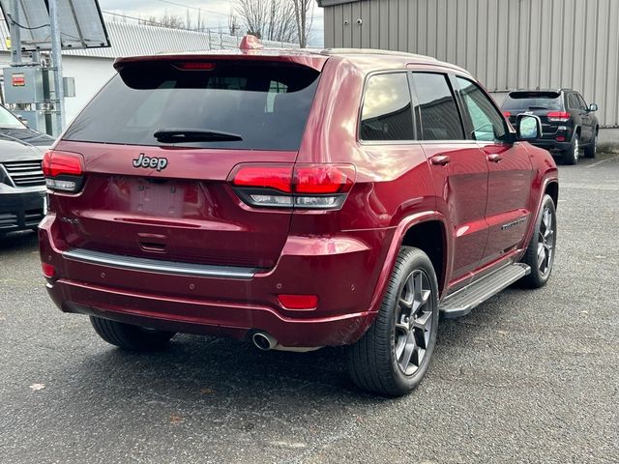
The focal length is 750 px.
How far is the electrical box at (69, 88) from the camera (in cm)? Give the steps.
Edges: (68, 76), (69, 97)
Real span ≈ 36.1 cm
Apparent span = sqrt((69 - 68)^2 + (97 - 76)^2) = 21 px
Distance from the camera = focal length * real span / apparent span = 750 * 36.1 / 21 = 1289.3 cm
